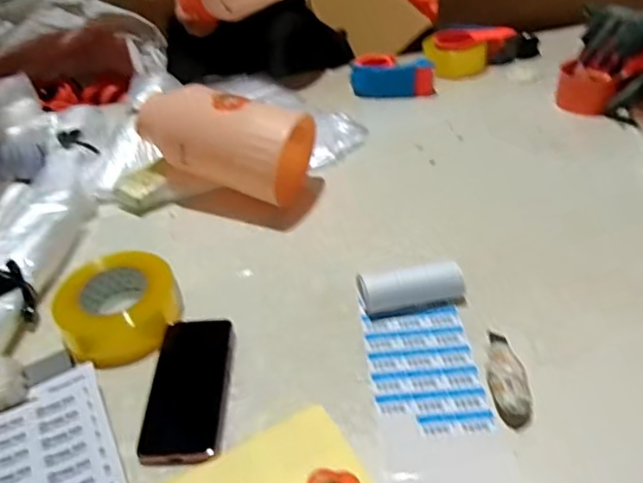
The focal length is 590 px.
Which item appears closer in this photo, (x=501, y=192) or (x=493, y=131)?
(x=501, y=192)

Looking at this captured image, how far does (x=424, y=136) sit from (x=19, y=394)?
2.245 feet

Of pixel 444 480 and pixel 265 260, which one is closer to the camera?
pixel 444 480

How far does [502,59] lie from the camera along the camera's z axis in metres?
1.15

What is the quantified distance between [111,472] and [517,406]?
368 mm

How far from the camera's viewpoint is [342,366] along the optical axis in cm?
62.5

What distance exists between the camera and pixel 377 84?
3.491ft

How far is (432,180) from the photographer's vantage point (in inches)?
34.66

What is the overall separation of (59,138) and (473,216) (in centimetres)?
67.9

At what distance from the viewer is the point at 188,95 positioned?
803mm

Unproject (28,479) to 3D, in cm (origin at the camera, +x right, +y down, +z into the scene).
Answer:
(-25.3, 20.5, 50.5)

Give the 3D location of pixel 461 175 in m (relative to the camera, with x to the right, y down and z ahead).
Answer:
(0.210, -0.100, 0.886)

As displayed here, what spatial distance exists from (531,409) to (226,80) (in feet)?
2.65

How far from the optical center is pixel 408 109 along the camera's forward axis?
1036 mm

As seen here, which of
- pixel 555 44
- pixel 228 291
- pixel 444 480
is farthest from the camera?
pixel 555 44

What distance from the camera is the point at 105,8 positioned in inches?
72.28

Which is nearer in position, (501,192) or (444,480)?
(444,480)

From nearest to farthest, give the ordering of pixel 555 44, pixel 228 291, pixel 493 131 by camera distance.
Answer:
1. pixel 228 291
2. pixel 493 131
3. pixel 555 44

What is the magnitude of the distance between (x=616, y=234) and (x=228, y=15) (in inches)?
31.13

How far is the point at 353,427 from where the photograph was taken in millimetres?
563

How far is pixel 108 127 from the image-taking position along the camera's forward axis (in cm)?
103.7

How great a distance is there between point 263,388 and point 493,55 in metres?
0.84

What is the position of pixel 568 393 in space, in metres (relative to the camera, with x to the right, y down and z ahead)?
(0.234, 0.144, 0.582)
